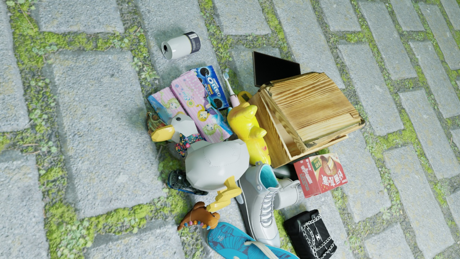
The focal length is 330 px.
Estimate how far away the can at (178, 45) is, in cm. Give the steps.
Edge pixels: (162, 52), (199, 39)
Real size ≈ 12.4 cm
Size in pixels = √((199 - 162)² + (52 - 39)²) = 39 px
Distance = focal length × real size / size in pixels = 330 × 12.4 / 39 = 104.9 cm
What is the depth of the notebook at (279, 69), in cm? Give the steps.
Edge pixels: (253, 69), (300, 69)
Real size ≈ 17.2 cm
Size in pixels = 300 - 253 = 47 px
Distance = focal length × real size / size in pixels = 330 × 17.2 / 47 = 120.8 cm
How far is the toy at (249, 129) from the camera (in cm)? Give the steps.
Edge pixels: (244, 102), (269, 164)
Real size ≈ 19.5 cm
Size in pixels = √((269 - 244)² + (164 - 102)²) = 67 px
Distance = focal length × real size / size in pixels = 330 × 19.5 / 67 = 96.0 cm
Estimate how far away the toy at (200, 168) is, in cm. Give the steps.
Edge pixels: (175, 115), (238, 195)
Real size ≈ 26.4 cm
Size in pixels = √((238 - 175)² + (195 - 115)²) = 102 px
Distance = focal length × real size / size in pixels = 330 × 26.4 / 102 = 85.4 cm
